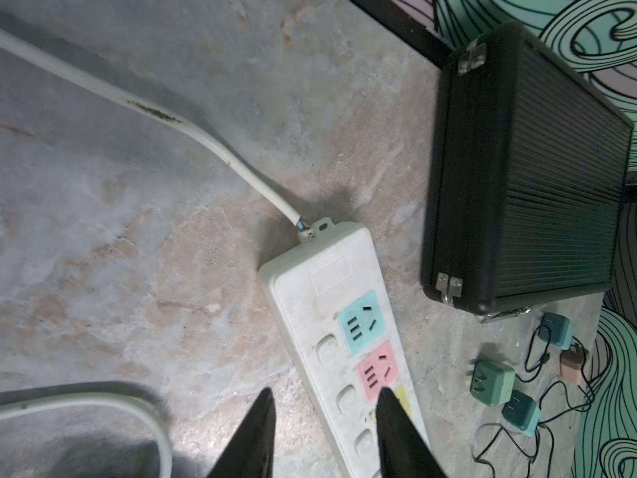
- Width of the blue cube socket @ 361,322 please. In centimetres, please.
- About 3.3 centimetres.
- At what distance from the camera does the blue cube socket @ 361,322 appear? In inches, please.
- About 7.6 inches.
